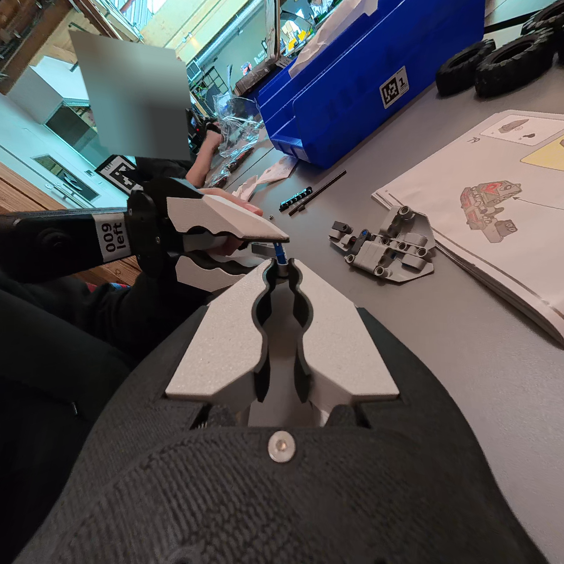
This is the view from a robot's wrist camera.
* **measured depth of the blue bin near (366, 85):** 12 inches.
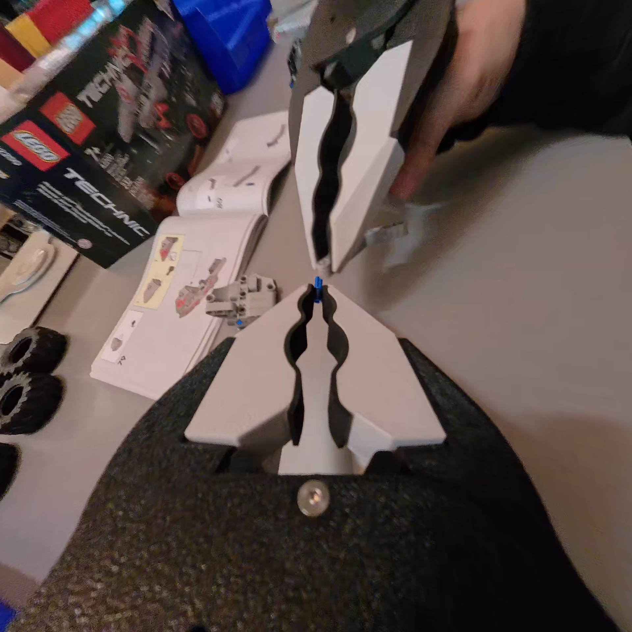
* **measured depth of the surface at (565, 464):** 5 inches.
